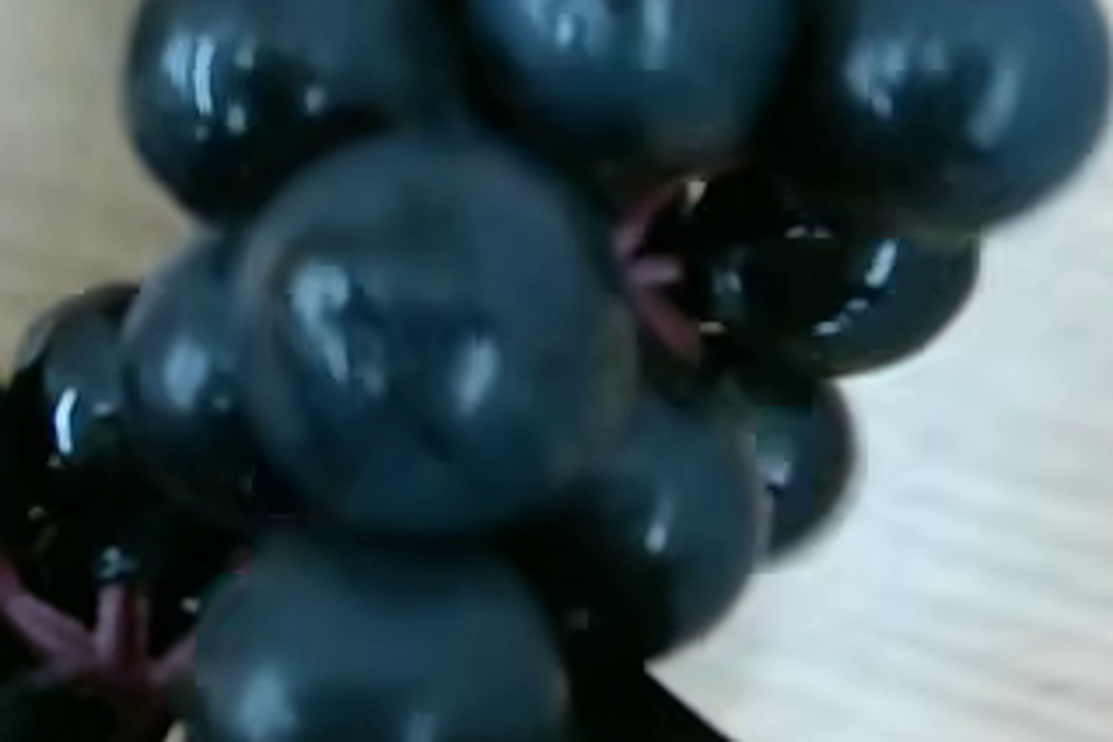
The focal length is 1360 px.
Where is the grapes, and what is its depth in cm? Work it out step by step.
Location: (435, 208)
Endpoints: (375, 137), (487, 531)
Apparent span = √((487 - 375)² + (531 - 137)²) = 410 px
Real span ≈ 2.7 cm
Depth = focal length × real span / apparent span = 1360 × 2.7 / 410 = 9.0 cm
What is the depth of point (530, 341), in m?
0.084
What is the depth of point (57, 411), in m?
0.118
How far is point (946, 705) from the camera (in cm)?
14.6
